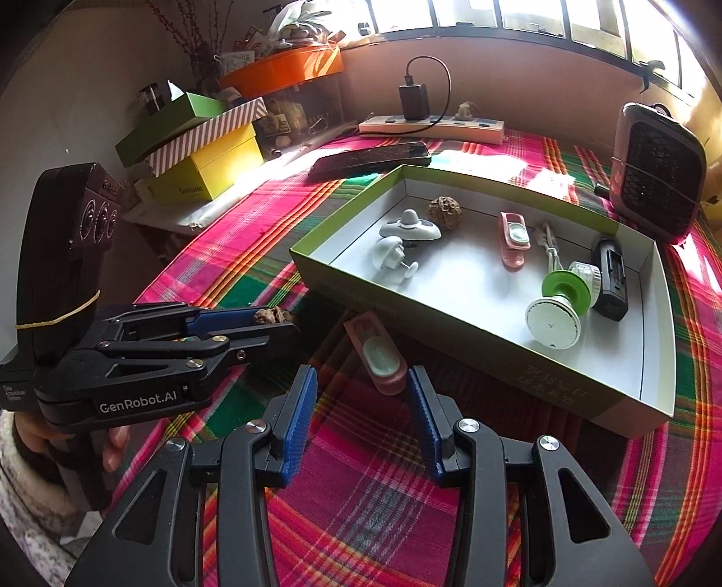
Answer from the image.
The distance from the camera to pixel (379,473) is 11.3 centimetres.
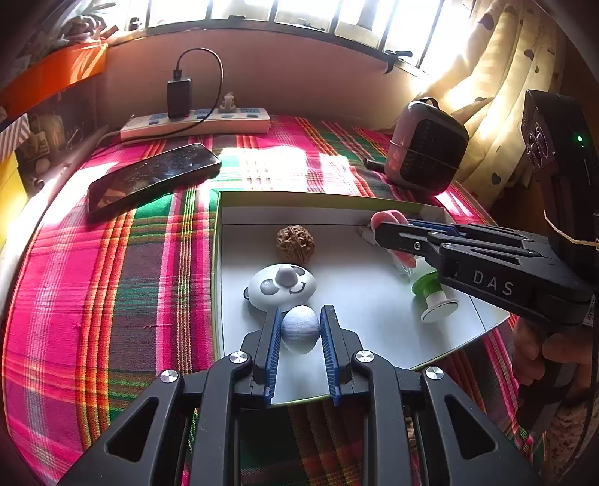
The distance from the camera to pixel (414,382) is 6.6 centimetres.
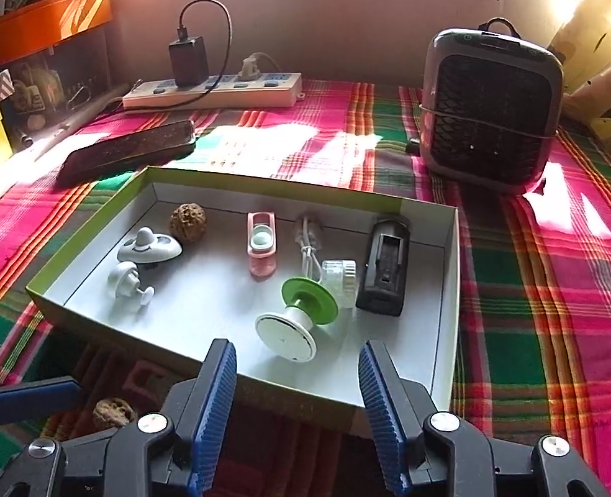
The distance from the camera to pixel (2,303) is 23.0 centimetres.
